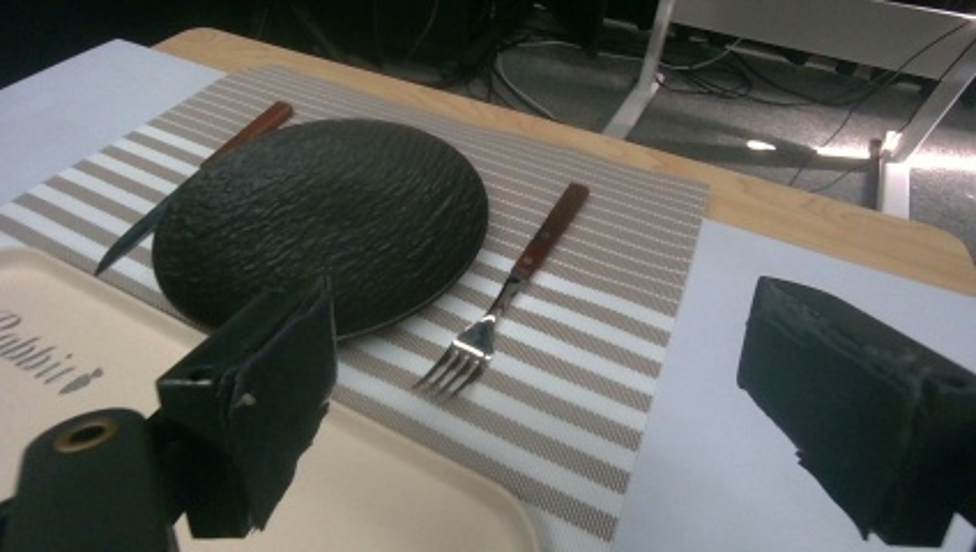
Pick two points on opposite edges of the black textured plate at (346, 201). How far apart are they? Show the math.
Physical size ~ 20.4 cm
Edge pixels: (167, 212), (482, 239)
Apparent size = sqrt((482 - 167)**2 + (239 - 212)**2) = 316 px
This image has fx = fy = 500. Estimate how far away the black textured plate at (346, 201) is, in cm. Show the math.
Distance = focal length * physical size / apparent size = 500 * 20.4 / 316 = 32.3 cm
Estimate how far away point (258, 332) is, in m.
0.071
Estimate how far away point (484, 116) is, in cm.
47.9
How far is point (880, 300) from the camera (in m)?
0.313
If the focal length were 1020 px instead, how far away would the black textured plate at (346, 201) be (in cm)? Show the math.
Distance = focal length * physical size / apparent size = 1020 * 20.4 / 316 = 65.8 cm
